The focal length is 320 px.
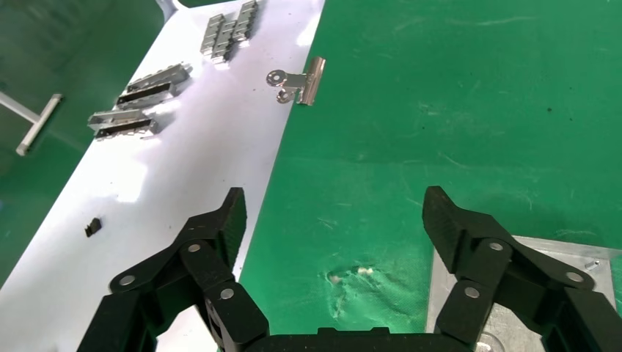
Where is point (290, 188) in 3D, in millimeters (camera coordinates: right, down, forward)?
(-20, 8, 299)

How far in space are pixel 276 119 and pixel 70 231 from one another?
15.19 inches

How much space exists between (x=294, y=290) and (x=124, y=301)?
173 millimetres

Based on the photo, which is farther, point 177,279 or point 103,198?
point 103,198

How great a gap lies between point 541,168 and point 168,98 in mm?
590

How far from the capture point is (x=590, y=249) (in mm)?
207

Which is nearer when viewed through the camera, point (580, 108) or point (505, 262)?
point (505, 262)

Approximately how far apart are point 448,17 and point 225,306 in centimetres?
39.4

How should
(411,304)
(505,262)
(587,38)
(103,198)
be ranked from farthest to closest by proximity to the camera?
1. (103,198)
2. (587,38)
3. (411,304)
4. (505,262)

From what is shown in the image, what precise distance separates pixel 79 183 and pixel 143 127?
16.0cm

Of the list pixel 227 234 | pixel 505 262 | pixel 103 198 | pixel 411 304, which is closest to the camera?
pixel 505 262

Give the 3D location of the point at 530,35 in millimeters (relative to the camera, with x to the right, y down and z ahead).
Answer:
(217, -144, 314)

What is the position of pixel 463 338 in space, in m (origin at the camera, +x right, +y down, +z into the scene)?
(0.035, 0.037, 0.074)

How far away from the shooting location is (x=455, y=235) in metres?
0.124

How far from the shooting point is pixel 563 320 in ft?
0.293

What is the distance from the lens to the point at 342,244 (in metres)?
0.257

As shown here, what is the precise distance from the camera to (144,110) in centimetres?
60.7

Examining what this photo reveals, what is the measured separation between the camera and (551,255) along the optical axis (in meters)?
0.209

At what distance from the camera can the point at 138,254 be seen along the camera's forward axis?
453 millimetres

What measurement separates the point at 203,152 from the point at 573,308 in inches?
19.40

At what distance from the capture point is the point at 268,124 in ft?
1.620

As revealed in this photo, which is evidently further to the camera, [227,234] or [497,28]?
[497,28]

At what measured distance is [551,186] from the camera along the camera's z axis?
23.4 cm
